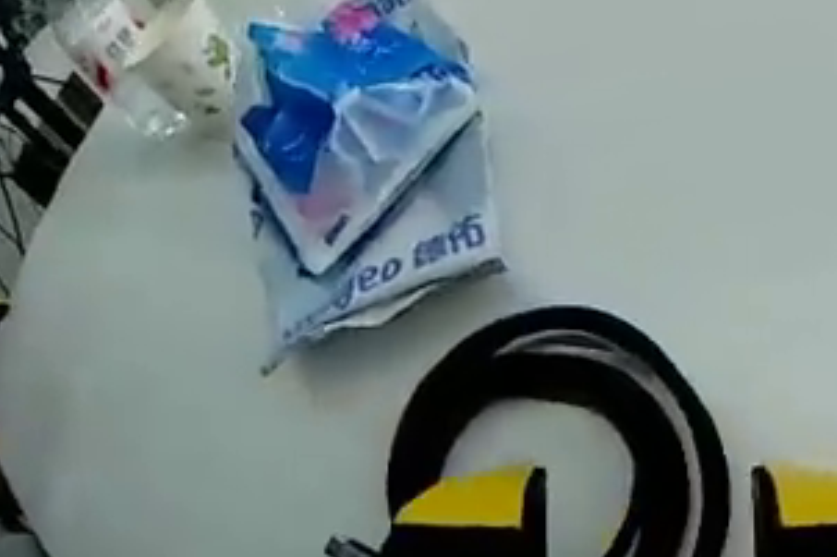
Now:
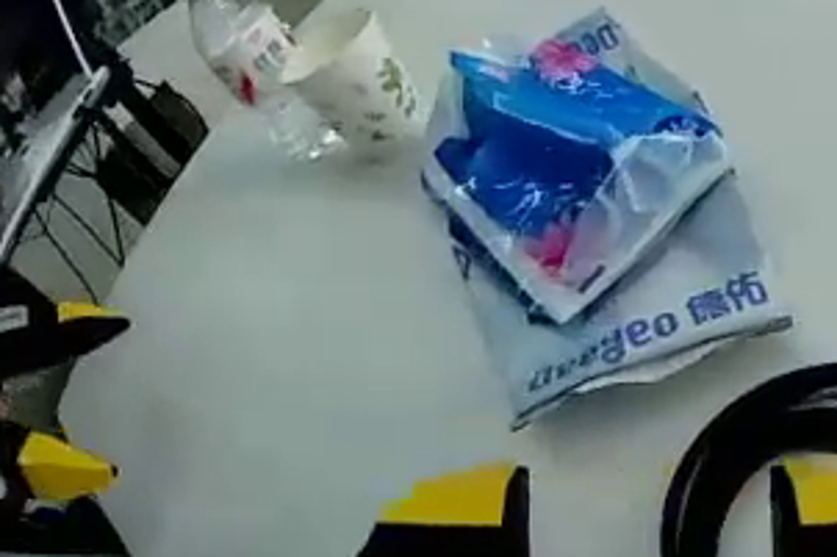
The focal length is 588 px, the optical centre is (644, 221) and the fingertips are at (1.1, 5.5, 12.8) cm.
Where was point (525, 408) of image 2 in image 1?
[278, 355]
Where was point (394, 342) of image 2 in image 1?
[206, 303]
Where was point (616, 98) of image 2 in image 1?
[391, 53]
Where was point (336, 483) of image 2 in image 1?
[172, 442]
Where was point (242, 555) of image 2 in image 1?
[111, 520]
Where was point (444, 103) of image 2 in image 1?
[246, 74]
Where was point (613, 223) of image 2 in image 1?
[355, 174]
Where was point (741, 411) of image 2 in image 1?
[461, 355]
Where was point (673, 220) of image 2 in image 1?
[417, 168]
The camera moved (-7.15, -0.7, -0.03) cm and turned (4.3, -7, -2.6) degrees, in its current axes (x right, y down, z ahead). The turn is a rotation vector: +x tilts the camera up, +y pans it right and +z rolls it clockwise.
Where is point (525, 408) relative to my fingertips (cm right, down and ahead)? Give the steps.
Match in image 1: (278, 355)
Lens distortion: too large to triangulate
Depth ≈ 18.8 cm
Right of the camera ≈ -4.0 cm
Down from the camera ≈ 6.3 cm
Offset = (right, down, depth) − fingertips = (-4.0, 6.3, 18.8) − (1.1, 5.5, 12.8) = (-5.1, 0.8, 6.0) cm
Between the fingers? no
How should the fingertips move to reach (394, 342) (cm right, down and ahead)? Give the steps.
Match in image 1: (206, 303)
Lens distortion: too large to triangulate
Depth ≈ 24.9 cm
Right of the camera ≈ -11.5 cm
Down from the camera ≈ 5.6 cm
Offset = (right, down, depth) − fingertips = (-11.5, 5.6, 24.9) − (1.1, 5.5, 12.8) = (-12.6, 0.1, 12.1) cm
Between the fingers? no
